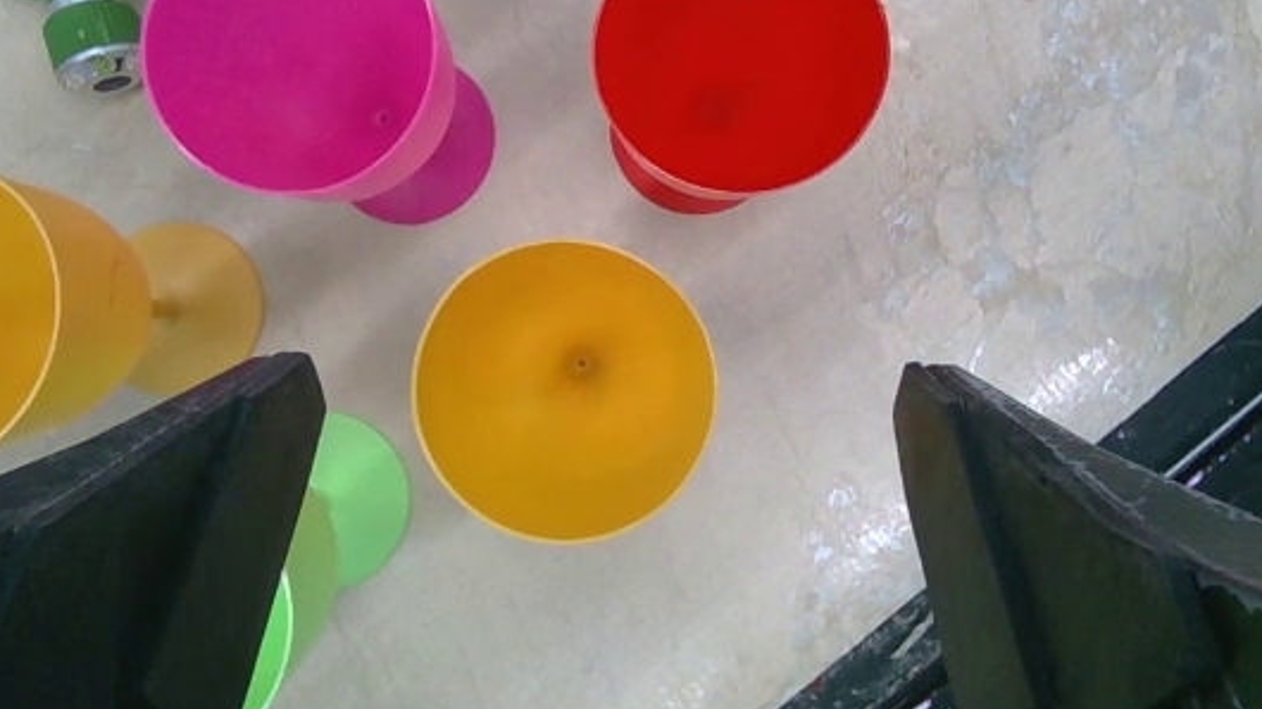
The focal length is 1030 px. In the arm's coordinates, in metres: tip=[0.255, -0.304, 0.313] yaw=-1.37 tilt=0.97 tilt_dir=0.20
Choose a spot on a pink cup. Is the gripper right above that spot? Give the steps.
Pink cup: at (317, 103)
Going straight down, the gripper lands at: (627, 360)
Gap right in the picture: about -0.113 m
Gap up in the picture: about 0.091 m
Picture right, in the arm's axes = (cos(yaw), sin(yaw)) = (cos(-1.37), sin(-1.37)) = (0.199, -0.980)
Picture up, in the arm's axes = (-sin(yaw), cos(yaw)) = (0.980, 0.199)
Move = gap right * picture right + gap up * picture up = -0.113 * (0.199, -0.980) + 0.091 * (0.980, 0.199) = (0.067, 0.129) m
New position = tip + move = (0.255, -0.304) + (0.067, 0.129) = (0.322, -0.175) m
Length of the move = sqrt(0.067^2 + 0.129^2) = 0.145 m
Lined up (within 0.02 m)? 0.145 >= 0.02, so no
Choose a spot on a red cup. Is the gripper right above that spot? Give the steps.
Red cup: at (744, 20)
Going straight down, the gripper lands at: (627, 360)
Gap right in the picture: about 0.038 m
Gap up in the picture: about 0.111 m
Picture right, in the arm's axes = (cos(yaw), sin(yaw)) = (cos(-1.37), sin(-1.37)) = (0.199, -0.980)
Picture up, in the arm's axes = (-sin(yaw), cos(yaw)) = (0.980, 0.199)
Move = gap right * picture right + gap up * picture up = 0.038 * (0.199, -0.980) + 0.111 * (0.980, 0.199) = (0.116, -0.015) m
New position = tip + move = (0.255, -0.304) + (0.116, -0.015) = (0.371, -0.319) m
Length of the move = sqrt(0.116^2 + (-0.015)^2) = 0.117 m
Lined up (within 0.02 m)? 0.117 >= 0.02, so no
